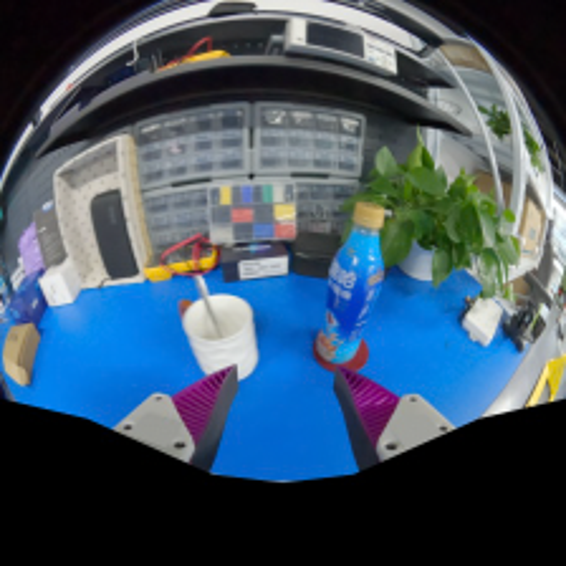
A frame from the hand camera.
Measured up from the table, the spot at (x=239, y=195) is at 6.2 inches.
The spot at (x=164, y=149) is 11.3 inches above the table.
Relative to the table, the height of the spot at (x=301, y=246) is 2.5 inches.
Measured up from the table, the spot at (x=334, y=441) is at 0.0 inches.
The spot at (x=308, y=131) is 12.1 inches above the table.
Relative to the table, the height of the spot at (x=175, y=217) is 4.3 inches.
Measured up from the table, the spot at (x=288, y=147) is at 10.4 inches.
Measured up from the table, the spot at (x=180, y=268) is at 0.9 inches.
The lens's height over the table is 10.9 inches.
